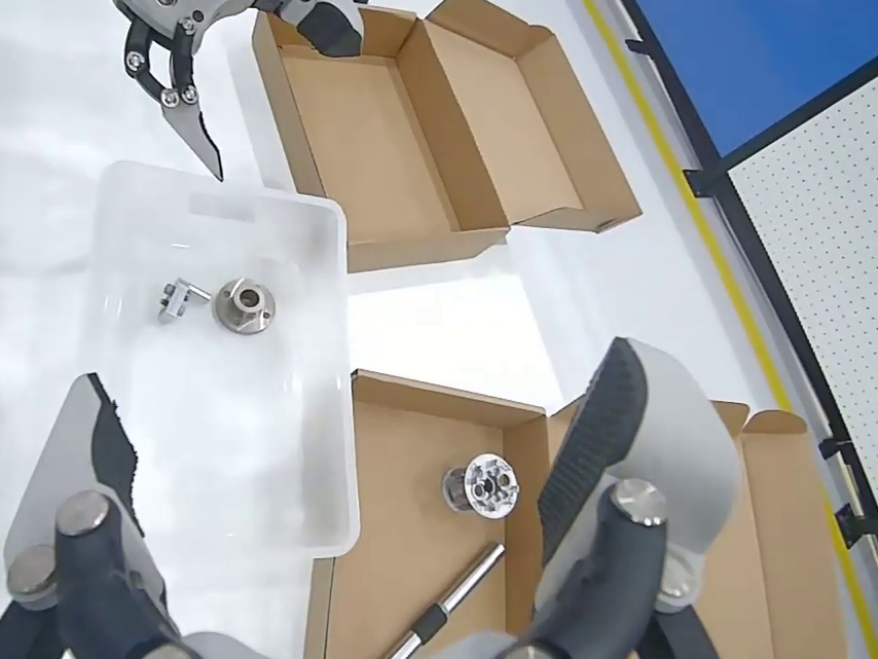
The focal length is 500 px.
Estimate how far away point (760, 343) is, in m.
1.761
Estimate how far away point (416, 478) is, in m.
0.484
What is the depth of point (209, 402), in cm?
43.6
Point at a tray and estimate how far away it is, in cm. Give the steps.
Position in the image: (238, 427)
Endpoints: (206, 178), (223, 557)
Apparent size = √((223 − 206)² + (557 − 178)²) = 379 px
Physical size ≈ 31.1 cm
Distance from the camera = focal length × physical size / apparent size = 500 × 31.1 / 379 = 41.0 cm
